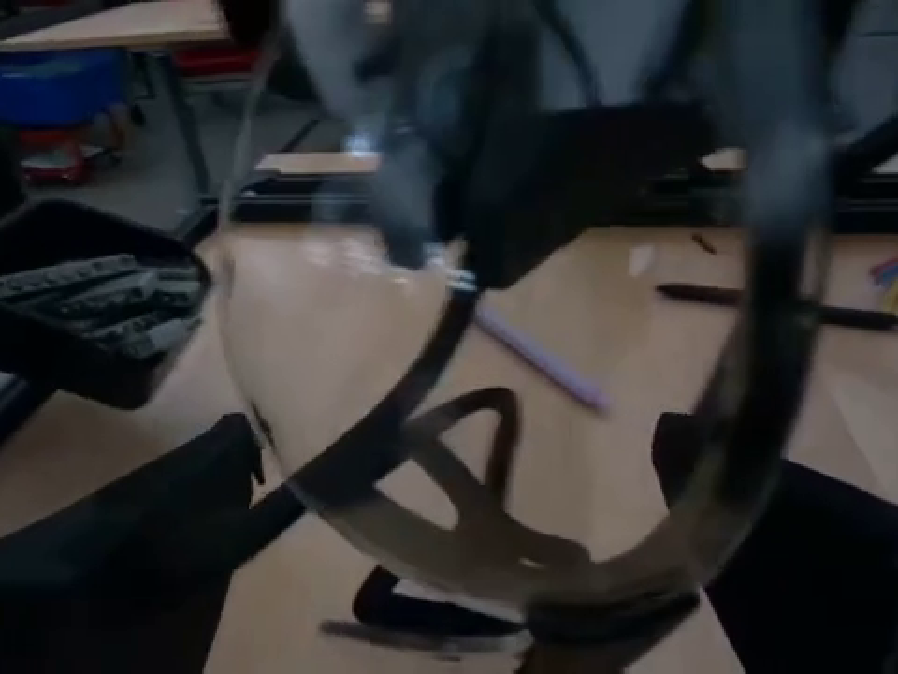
Question: State the lateral offset of the small black bin near column 83, row 307 with respect to the gripper tips. In cm, please. No need to be exact.
Answer: 18 left

Question: After going 11 cm forward, am I still short of the small black bin near column 83, row 307? (yes/no)
Answer: yes

